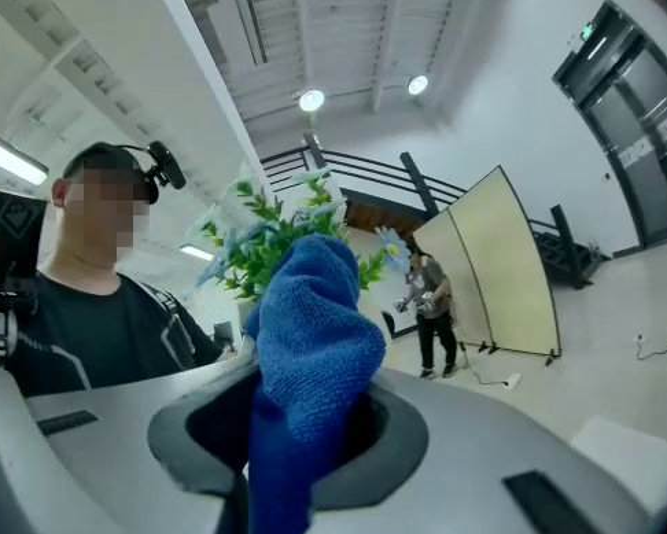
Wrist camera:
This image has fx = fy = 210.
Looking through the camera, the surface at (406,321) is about 445 cm away.
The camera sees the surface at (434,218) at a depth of 273 cm.
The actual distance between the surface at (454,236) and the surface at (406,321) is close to 250 cm.
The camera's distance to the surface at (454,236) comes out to 249 cm.
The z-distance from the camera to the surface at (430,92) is 477 cm.
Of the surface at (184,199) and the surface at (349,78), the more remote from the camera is the surface at (349,78).
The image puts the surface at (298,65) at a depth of 335 cm.
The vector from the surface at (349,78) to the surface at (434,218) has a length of 427 cm.
